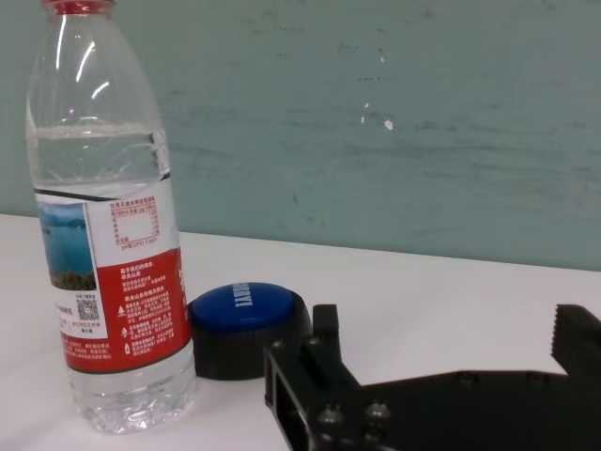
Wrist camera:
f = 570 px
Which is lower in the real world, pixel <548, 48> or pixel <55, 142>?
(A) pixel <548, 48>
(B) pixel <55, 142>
(B)
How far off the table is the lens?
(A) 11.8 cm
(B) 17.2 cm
(B)
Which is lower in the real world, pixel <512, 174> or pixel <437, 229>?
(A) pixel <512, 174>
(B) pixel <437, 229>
(B)
